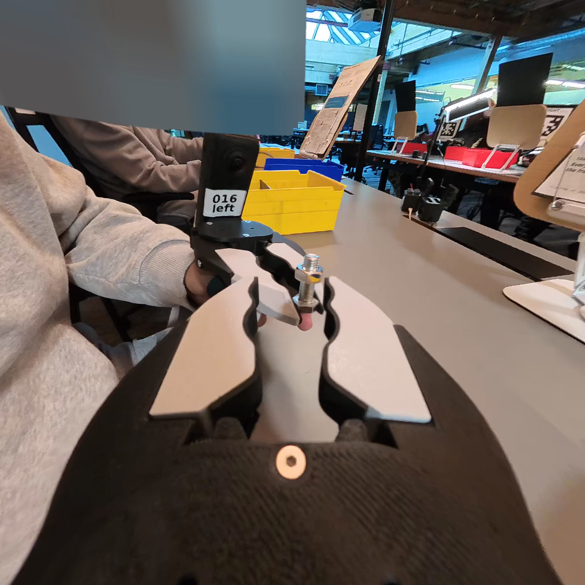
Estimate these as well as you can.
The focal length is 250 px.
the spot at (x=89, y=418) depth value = 20 centimeters.
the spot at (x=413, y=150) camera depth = 257 centimeters.
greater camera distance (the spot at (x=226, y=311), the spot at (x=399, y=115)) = The spot at (x=399, y=115).
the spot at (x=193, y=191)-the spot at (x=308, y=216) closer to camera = The spot at (x=308, y=216).
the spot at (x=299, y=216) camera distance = 54 centimeters.
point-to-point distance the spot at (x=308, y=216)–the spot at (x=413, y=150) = 272 centimeters.
